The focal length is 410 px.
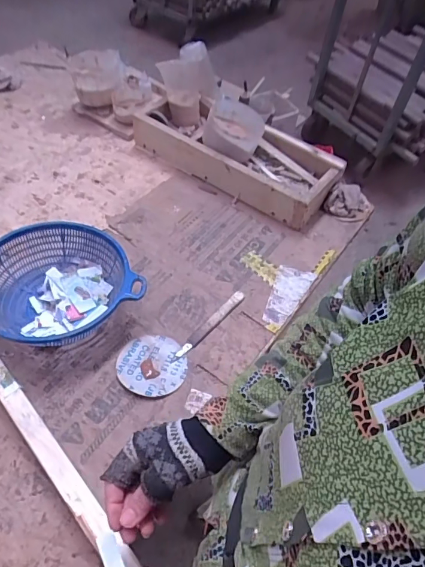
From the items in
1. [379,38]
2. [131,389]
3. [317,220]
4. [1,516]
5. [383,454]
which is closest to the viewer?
[383,454]

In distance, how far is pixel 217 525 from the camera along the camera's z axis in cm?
40.0

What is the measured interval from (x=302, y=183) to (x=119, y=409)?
2.160 feet

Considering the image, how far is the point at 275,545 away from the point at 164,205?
777mm

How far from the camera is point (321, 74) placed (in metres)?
2.332

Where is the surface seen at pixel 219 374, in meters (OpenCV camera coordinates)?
(0.013, 0.156, 0.709)

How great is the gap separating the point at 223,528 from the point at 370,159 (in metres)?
2.131

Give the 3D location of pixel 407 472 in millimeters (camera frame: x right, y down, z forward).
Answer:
(102, 98, 215)

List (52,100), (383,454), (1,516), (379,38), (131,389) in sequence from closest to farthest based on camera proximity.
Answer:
(383,454) < (1,516) < (131,389) < (52,100) < (379,38)

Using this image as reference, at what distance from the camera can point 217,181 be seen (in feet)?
3.226

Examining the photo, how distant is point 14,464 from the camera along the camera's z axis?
59.4 centimetres

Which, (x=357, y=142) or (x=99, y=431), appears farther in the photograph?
(x=357, y=142)

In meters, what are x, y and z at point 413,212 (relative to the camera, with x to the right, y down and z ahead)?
(1.086, -0.382, 2.231)

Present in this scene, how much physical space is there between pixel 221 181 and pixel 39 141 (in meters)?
0.532

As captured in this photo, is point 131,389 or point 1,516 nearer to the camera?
point 1,516

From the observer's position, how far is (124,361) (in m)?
0.704

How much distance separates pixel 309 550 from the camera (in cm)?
24.5

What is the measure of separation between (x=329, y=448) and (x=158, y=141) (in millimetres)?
957

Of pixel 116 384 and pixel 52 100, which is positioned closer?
pixel 116 384

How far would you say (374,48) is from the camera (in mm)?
2023

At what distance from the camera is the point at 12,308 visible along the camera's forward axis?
0.750 meters

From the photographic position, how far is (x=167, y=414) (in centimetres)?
65.4

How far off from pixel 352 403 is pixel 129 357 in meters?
0.510
